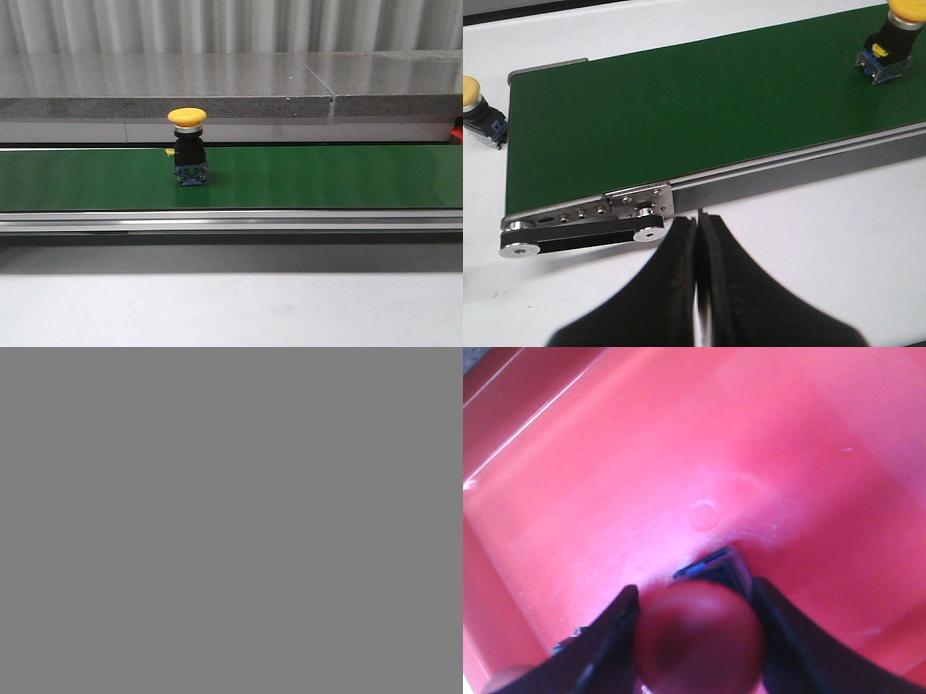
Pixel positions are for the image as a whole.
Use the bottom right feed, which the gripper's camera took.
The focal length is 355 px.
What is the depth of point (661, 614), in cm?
9.4
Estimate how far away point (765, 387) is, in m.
0.177
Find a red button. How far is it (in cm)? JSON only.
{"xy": [699, 636], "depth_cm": 8.9}
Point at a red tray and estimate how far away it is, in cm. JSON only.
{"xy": [608, 477], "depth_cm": 19.4}
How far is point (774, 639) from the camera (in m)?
0.078
